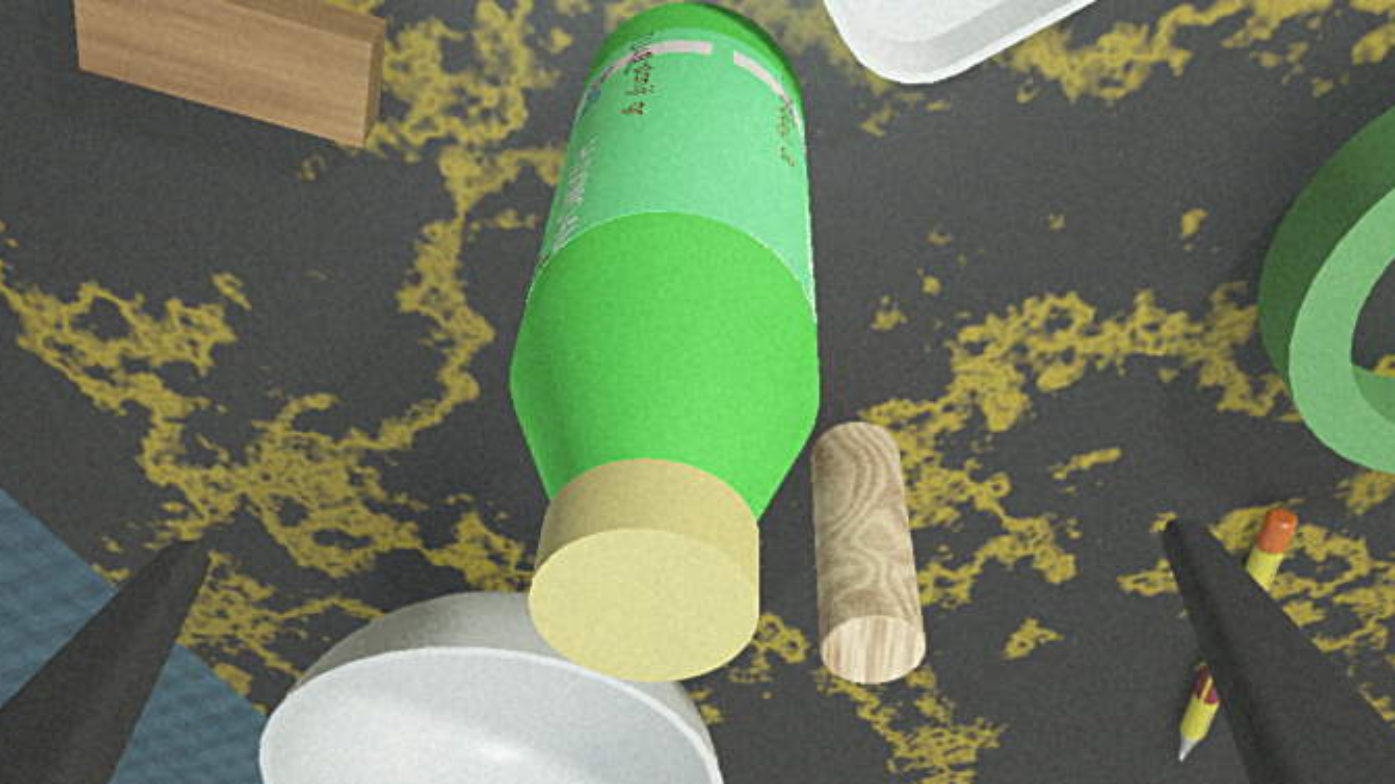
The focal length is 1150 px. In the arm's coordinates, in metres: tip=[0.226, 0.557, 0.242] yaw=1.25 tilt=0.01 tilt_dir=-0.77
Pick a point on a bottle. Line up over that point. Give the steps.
Bottle: at (668, 344)
Going straight down, the gripper lands at: (721, 1)
Gap right in the picture ~ -0.005 m
Gap up in the picture ~ -0.005 m
Picture right, in the arm's axes = (cos(yaw), sin(yaw)) = (cos(1.25), sin(1.25)) = (0.315, 0.949)
Picture up, in the arm's axes = (-sin(yaw), cos(yaw)) = (-0.949, 0.315)
Move = gap right * picture right + gap up * picture up = -0.005 * (0.315, 0.949) + (-0.005) * (-0.949, 0.315) = (0.003, -0.006) m
New position = tip + move = (0.226, 0.557) + (0.003, -0.006) = (0.229, 0.551) m
Distance to move = sqrt(0.003**2 + (-0.006)**2) = 0.007 m
Lined up already (within 0.02 m)? 0.007 < 0.02, so yes
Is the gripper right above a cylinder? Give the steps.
Cylinder: at (863, 556)
Going straight down, the gripper lands at: (721, 1)
Gap right in the picture ~ 0.030 m
Gap up in the picture ~ -0.115 m
Picture right, in the arm's axes = (cos(yaw), sin(yaw)) = (cos(1.25), sin(1.25)) = (0.315, 0.949)
Picture up, in the arm's axes = (-sin(yaw), cos(yaw)) = (-0.949, 0.315)
Move = gap right * picture right + gap up * picture up = 0.030 * (0.315, 0.949) + (-0.115) * (-0.949, 0.315) = (0.119, -0.008) m
New position = tip + move = (0.226, 0.557) + (0.119, -0.008) = (0.345, 0.549) m
Distance to move = sqrt(0.119**2 + (-0.008)**2) = 0.119 m
Lined up (within 0.02 m)? 0.119 >= 0.02, so no
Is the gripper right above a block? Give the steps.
Block: at (246, 57)
Going straight down, the gripper lands at: (721, 1)
Gap right in the picture ~ -0.098 m
Gap up in the picture ~ -0.004 m
Picture right, in the arm's axes = (cos(yaw), sin(yaw)) = (cos(1.25), sin(1.25)) = (0.315, 0.949)
Picture up, in the arm's axes = (-sin(yaw), cos(yaw)) = (-0.949, 0.315)
Move = gap right * picture right + gap up * picture up = -0.098 * (0.315, 0.949) + (-0.004) * (-0.949, 0.315) = (-0.027, -0.094) m
New position = tip + move = (0.226, 0.557) + (-0.027, -0.094) = (0.199, 0.463) m
Distance to move = sqrt((-0.027)**2 + (-0.094)**2) = 0.098 m
Lined up (within 0.02 m)? 0.098 >= 0.02, so no
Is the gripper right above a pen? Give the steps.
Pen: at (1265, 570)
Going straight down, the gripper lands at: (721, 1)
Gap right in the picture ~ 0.158 m
Gap up in the picture ~ -0.170 m
Picture right, in the arm's axes = (cos(yaw), sin(yaw)) = (cos(1.25), sin(1.25)) = (0.315, 0.949)
Picture up, in the arm's axes = (-sin(yaw), cos(yaw)) = (-0.949, 0.315)
Move = gap right * picture right + gap up * picture up = 0.158 * (0.315, 0.949) + (-0.170) * (-0.949, 0.315) = (0.211, 0.096) m
New position = tip + move = (0.226, 0.557) + (0.211, 0.096) = (0.437, 0.653) m
Distance to move = sqrt(0.211**2 + 0.096**2) = 0.232 m
Lined up (within 0.02 m)? 0.232 >= 0.02, so no
